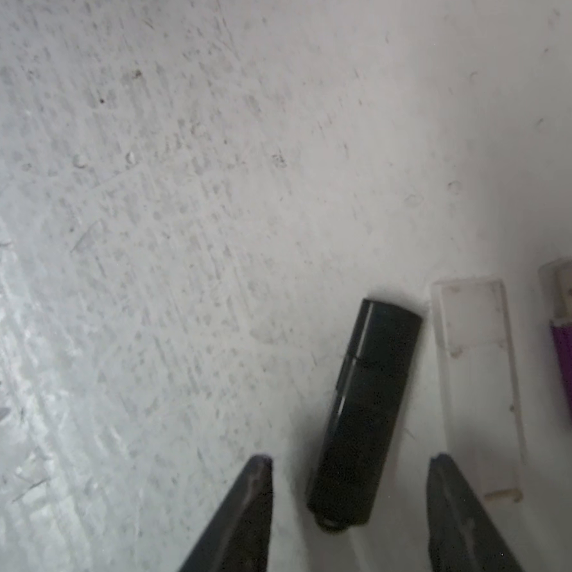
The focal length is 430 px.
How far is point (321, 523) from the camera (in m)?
0.111
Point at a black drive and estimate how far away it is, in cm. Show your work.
Position in the image: (365, 413)
Edge pixels: (331, 408), (396, 428)
Apparent size = sqrt((396 - 331)**2 + (428 - 408)**2) = 68 px
Actual size ~ 1.7 cm
Depth = focal length * actual size / apparent size = 430 * 1.7 / 68 = 10.8 cm
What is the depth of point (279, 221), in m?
0.115
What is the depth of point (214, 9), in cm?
11.6
